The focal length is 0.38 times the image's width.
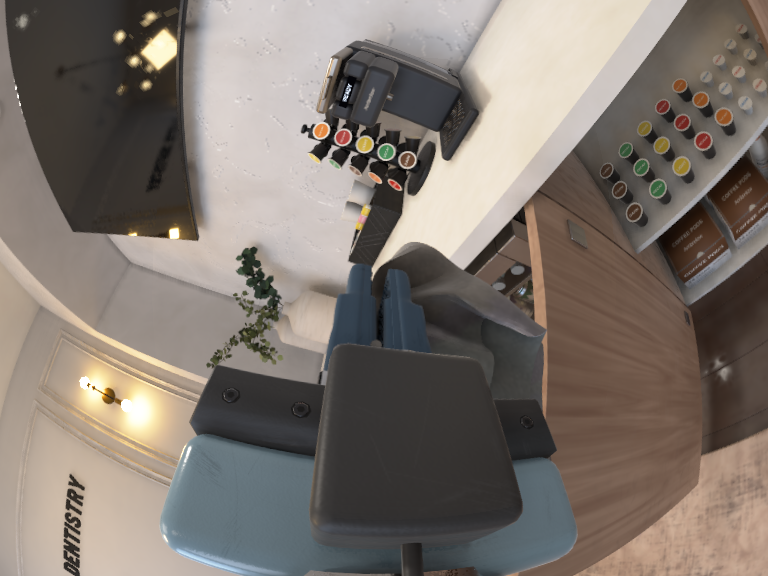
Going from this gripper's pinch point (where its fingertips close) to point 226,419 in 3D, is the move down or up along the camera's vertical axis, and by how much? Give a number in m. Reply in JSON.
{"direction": "down", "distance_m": 0.029}

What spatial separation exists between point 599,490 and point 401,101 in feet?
2.585

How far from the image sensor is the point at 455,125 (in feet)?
1.756

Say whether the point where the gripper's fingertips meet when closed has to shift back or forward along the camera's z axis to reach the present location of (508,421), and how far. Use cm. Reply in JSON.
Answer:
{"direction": "back", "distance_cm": 8.8}

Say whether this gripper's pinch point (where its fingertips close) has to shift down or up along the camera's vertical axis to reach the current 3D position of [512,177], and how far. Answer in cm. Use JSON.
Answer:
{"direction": "up", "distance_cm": 14.1}

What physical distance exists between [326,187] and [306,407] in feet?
3.785

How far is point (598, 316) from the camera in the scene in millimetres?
312

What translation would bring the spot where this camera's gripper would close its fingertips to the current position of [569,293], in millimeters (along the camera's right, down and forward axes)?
(225, 6, 145)

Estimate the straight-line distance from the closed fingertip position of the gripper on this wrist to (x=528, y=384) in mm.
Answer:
122

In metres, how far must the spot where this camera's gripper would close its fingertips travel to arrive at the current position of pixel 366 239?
0.843

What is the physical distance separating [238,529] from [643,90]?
980mm

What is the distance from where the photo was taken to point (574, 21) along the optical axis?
0.716 feet

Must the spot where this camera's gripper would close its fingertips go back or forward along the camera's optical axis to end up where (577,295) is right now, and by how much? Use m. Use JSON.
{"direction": "forward", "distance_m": 0.150}

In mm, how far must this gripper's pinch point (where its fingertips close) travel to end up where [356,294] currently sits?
35

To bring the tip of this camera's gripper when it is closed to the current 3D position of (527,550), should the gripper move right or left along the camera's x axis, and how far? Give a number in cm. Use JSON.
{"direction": "right", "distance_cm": 3.5}

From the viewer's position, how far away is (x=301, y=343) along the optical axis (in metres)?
1.721

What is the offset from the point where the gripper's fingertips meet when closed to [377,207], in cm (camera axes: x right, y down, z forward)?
(-1.5, -24.2, 70.6)

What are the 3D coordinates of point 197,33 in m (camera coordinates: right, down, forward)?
(-0.610, -0.833, 0.566)

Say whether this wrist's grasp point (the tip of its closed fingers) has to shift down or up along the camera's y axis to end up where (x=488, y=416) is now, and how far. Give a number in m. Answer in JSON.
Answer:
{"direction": "down", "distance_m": 0.022}

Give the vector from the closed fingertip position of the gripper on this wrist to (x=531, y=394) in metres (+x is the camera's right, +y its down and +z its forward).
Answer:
(0.122, 0.085, 0.047)
